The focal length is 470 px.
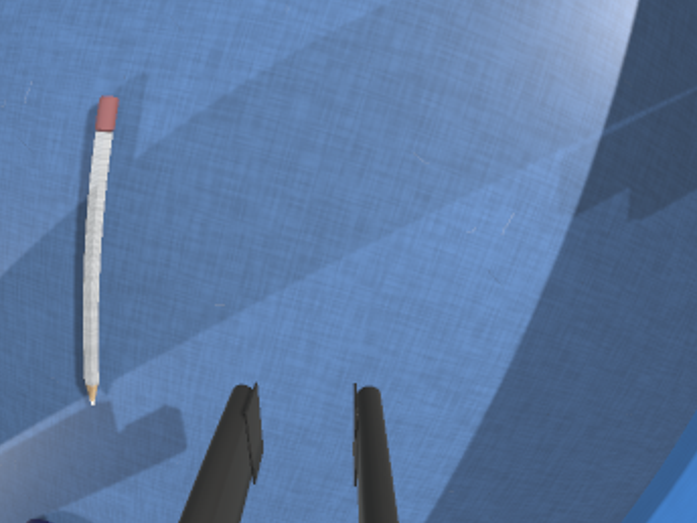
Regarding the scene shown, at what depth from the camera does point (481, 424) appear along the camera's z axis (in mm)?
197

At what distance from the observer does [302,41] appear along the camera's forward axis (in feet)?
0.508

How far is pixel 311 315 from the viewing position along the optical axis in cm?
18.2

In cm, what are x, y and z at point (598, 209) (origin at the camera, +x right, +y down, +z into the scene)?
(10.1, -2.2, 17.2)

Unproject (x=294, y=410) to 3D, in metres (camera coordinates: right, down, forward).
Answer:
(-0.023, 0.063, 0.193)

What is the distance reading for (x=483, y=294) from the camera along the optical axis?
18.1 centimetres

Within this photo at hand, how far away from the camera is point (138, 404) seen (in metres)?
0.192

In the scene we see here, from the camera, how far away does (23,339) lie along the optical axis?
0.600 feet

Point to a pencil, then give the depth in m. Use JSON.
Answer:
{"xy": [94, 240], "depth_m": 0.165}

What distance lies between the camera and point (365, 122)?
163 millimetres

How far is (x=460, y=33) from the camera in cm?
15.5
